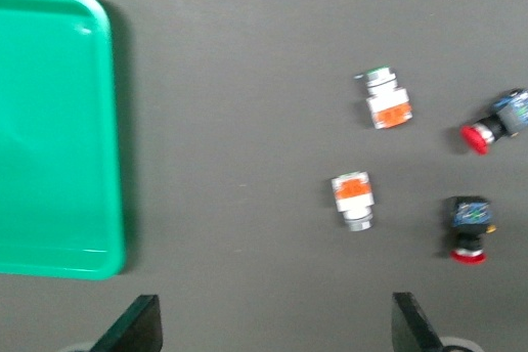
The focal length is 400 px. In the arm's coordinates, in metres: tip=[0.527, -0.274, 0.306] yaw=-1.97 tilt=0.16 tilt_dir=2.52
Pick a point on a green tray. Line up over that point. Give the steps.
Green tray: at (46, 176)
Going straight down, the gripper lands at: (302, 160)
Gap right in the picture ≈ -0.310 m
Gap up in the picture ≈ -0.015 m
Picture right, in the arm's axes = (cos(yaw), sin(yaw)) = (cos(-1.97), sin(-1.97)) = (-0.389, -0.921)
Picture up, in the arm's axes = (-sin(yaw), cos(yaw)) = (0.921, -0.389)
Move = gap right × picture right + gap up × picture up = -0.310 × (-0.389, -0.921) + (-0.015) × (0.921, -0.389) = (0.107, 0.291) m
Target = tip + move = (0.527, -0.274) + (0.107, 0.291) = (0.634, 0.017) m
Distance to move = √(0.107² + 0.291²) = 0.310 m
Already lined up (within 0.02 m)? 0.310 ≥ 0.02, so no
